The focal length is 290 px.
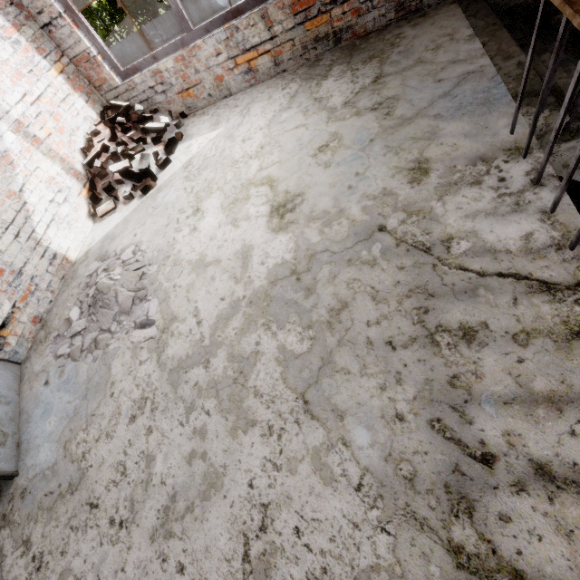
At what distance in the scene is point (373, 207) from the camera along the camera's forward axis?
2189 millimetres

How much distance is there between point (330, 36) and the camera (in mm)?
3537

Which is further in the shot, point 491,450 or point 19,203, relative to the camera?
point 19,203

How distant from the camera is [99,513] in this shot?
1.85 meters

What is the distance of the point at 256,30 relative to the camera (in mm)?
3527

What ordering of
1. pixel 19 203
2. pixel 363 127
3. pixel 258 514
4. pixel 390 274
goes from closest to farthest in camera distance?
pixel 258 514 → pixel 390 274 → pixel 363 127 → pixel 19 203

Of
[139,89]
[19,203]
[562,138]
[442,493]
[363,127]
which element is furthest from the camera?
[139,89]

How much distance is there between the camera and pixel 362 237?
82.6 inches

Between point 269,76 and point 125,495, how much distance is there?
4.77 meters

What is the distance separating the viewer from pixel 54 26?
362 cm

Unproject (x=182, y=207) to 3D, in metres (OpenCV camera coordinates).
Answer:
(-1.21, -0.93, 3.26)

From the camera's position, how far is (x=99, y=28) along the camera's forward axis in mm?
18688

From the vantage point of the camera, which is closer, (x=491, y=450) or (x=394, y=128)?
(x=491, y=450)

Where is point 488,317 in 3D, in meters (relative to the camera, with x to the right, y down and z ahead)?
(1.05, 0.15, 1.53)

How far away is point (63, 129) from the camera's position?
3736 millimetres

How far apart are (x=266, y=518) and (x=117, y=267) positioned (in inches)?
110

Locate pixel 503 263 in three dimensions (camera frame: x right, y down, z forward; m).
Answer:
(1.20, -0.15, 1.64)

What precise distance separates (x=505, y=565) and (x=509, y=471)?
0.33 m

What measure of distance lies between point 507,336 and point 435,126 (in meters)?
1.80

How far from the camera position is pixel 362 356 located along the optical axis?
1.69 meters

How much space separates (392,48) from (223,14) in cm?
208

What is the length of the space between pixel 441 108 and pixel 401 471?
2702 mm

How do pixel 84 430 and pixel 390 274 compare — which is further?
pixel 84 430
